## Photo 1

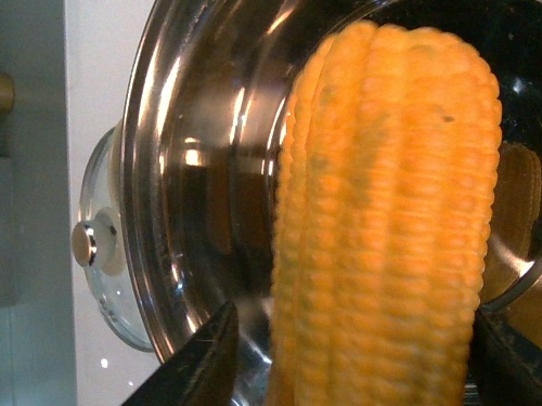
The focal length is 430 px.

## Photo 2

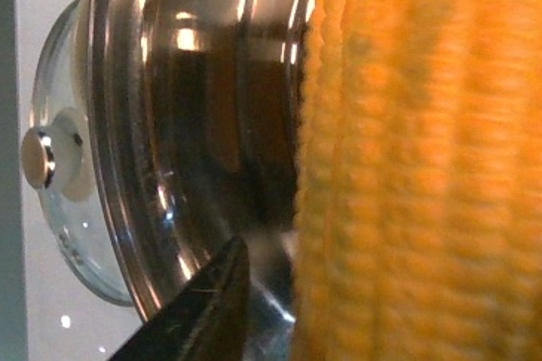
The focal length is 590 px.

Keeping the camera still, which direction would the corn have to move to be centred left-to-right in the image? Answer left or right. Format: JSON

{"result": "left"}

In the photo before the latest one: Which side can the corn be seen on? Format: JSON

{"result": "right"}

